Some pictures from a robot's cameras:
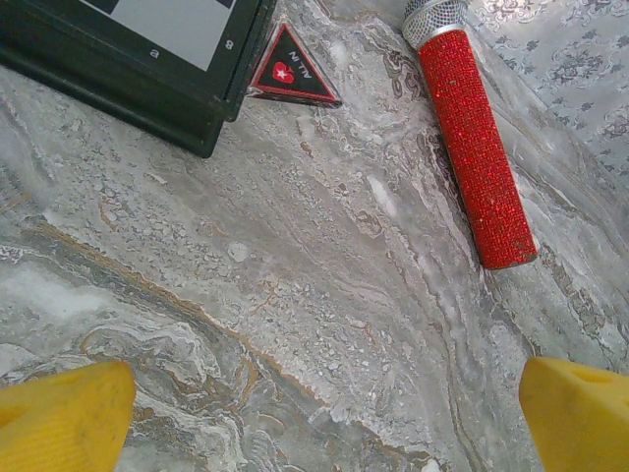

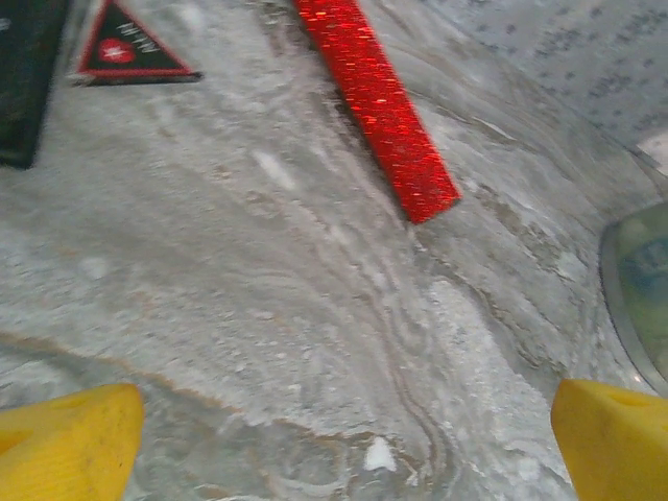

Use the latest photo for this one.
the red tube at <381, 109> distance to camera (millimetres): 278
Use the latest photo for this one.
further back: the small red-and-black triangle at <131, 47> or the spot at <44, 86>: small red-and-black triangle at <131, 47>
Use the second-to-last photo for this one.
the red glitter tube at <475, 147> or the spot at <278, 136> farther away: red glitter tube at <475, 147>
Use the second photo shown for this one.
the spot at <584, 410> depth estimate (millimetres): 81
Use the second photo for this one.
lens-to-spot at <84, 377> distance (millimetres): 170
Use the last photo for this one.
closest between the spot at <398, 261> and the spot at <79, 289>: spot at <79, 289>
